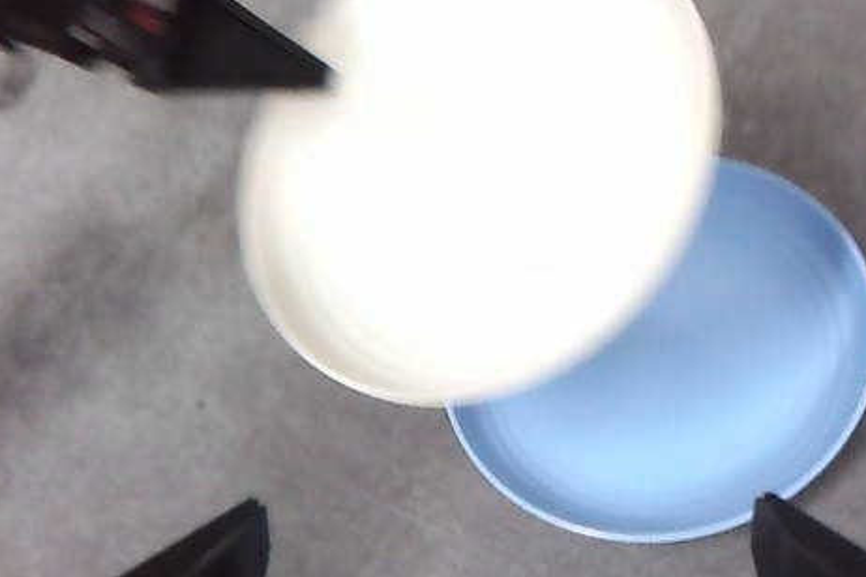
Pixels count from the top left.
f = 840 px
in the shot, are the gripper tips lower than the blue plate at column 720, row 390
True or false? True.
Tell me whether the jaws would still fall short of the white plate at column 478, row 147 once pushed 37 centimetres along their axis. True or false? false
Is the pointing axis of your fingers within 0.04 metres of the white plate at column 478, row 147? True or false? true
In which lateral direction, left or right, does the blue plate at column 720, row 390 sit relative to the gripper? right
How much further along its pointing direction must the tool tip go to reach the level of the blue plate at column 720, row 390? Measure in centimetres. 25 centimetres forward.
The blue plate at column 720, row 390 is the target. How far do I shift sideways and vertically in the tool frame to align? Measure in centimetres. 10 centimetres right, 10 centimetres down.
